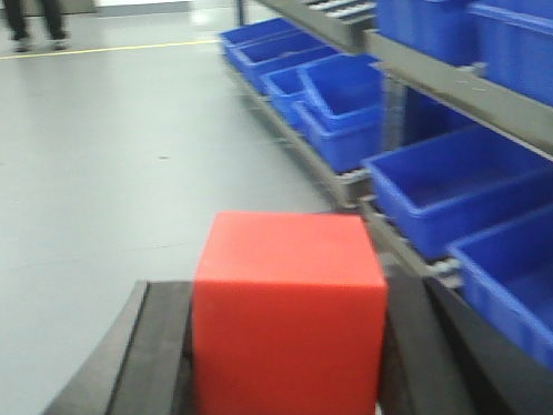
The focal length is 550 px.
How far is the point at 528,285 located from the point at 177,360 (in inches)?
51.45

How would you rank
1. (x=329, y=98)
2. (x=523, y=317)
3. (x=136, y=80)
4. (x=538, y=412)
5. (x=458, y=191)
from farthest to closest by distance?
(x=136, y=80) > (x=329, y=98) > (x=458, y=191) > (x=523, y=317) > (x=538, y=412)

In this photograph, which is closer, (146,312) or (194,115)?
(146,312)

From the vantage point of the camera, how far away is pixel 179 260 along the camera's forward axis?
2.00 meters

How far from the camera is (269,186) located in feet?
8.06

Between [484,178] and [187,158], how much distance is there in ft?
5.06

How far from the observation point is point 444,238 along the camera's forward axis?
1.35 m

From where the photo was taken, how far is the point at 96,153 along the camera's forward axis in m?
2.79

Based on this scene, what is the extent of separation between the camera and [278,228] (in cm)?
11.4

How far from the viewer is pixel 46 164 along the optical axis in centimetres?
269.0

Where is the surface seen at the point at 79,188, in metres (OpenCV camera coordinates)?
(-0.871, -0.089, 2.465)

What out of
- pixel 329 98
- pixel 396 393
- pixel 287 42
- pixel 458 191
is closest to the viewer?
pixel 396 393

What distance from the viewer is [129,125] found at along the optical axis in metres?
3.11

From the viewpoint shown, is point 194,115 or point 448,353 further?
point 194,115

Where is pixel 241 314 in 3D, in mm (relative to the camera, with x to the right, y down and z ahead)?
(-6, 20, 105)

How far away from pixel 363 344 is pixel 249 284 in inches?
0.95

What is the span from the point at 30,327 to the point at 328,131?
1126mm

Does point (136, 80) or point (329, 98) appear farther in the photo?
point (136, 80)

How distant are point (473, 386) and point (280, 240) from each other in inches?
1.72

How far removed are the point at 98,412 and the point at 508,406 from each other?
0.183 feet

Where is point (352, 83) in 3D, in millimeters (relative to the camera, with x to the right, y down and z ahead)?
(315, -511, 2230)

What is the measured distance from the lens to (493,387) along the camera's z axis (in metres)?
0.08

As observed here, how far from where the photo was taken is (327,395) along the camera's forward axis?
0.361 ft
